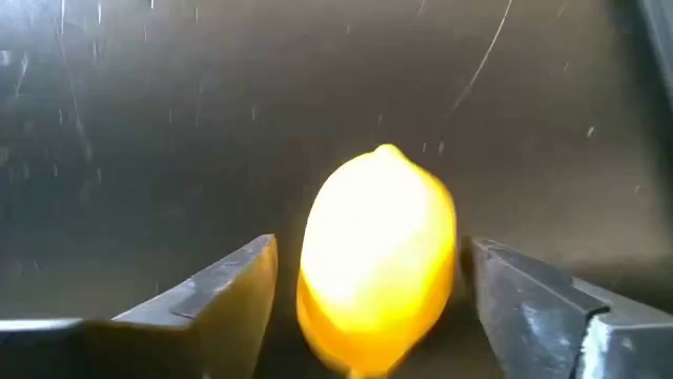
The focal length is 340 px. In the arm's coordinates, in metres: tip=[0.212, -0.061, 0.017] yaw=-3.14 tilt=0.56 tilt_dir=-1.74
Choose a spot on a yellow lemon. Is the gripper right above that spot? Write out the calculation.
Yellow lemon: pixel (375, 258)
Where the gripper would land: (376, 247)
Error right in the picture ≈ -0.003 m
Error up in the picture ≈ -0.003 m
Picture right, in the arm's axes = (cos(yaw), sin(yaw)) = (cos(-3.14), sin(-3.14)) = (-1.000, -0.002)
Picture up, in the arm's axes = (-sin(yaw), cos(yaw)) = (0.002, -1.000)
Move = error right × picture right + error up × picture up = -0.003 × (-1.000, -0.002) + (-0.003) × (0.002, -1.000) = (0.003, 0.003) m
Target = tip + move = (0.212, -0.061) + (0.003, 0.003) = (0.215, -0.058) m
Distance to move = √(0.003² + 0.003²) = 0.004 m
Lined up (within 0.02 m)? 0.004 < 0.02, so yes
